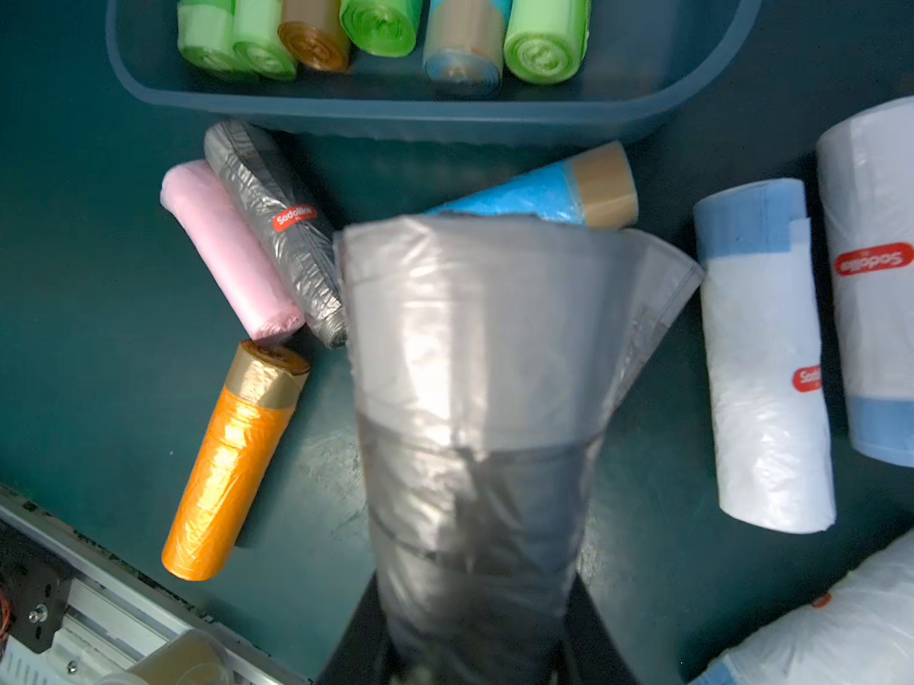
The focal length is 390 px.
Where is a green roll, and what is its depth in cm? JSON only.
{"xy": [549, 25], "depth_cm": 20.3}
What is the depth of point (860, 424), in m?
0.175
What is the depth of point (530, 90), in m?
0.245
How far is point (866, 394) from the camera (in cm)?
17.1
